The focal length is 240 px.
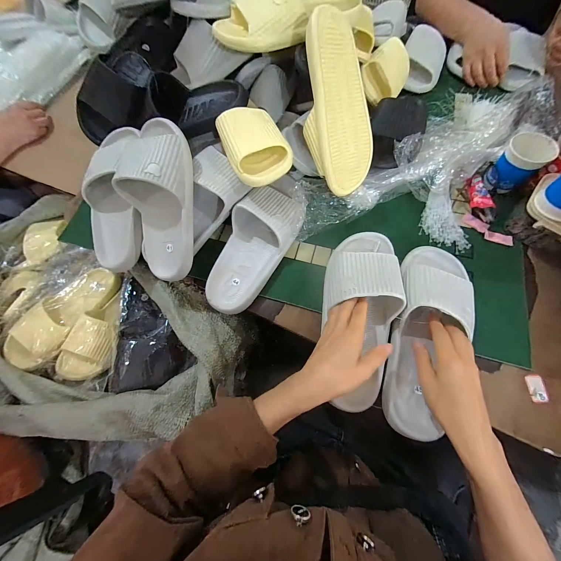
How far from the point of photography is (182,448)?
26.4cm

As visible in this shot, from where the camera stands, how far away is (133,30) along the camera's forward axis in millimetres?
468

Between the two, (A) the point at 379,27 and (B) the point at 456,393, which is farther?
(A) the point at 379,27

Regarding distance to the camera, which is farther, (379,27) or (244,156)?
(379,27)

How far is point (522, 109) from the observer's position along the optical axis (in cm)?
50.2

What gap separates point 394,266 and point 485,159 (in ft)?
1.055

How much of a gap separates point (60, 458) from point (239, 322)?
498 millimetres

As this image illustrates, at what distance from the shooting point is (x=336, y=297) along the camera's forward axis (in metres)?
0.357

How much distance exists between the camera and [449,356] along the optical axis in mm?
297

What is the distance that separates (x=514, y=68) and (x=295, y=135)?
0.592 metres

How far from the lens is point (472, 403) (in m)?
0.271

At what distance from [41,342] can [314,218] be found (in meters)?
0.597

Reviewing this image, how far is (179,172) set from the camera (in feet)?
1.171

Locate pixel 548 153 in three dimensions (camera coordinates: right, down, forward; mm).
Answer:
(472, -224, 419)

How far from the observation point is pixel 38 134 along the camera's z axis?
0.644 metres

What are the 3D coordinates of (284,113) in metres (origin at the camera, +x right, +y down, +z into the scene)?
(0.007, -0.340, 0.484)

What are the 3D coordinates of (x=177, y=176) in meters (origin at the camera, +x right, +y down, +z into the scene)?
(-0.154, -0.154, 0.355)

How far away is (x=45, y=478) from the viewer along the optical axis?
47.3 cm

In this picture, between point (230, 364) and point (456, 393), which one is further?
point (230, 364)

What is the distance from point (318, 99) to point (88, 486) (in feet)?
2.865

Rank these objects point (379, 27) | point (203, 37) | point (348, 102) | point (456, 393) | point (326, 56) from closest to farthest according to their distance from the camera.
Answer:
point (456, 393), point (326, 56), point (348, 102), point (203, 37), point (379, 27)

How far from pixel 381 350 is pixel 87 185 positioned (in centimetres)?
55.0

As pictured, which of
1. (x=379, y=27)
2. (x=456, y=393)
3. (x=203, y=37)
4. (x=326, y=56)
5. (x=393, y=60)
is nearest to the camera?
(x=456, y=393)
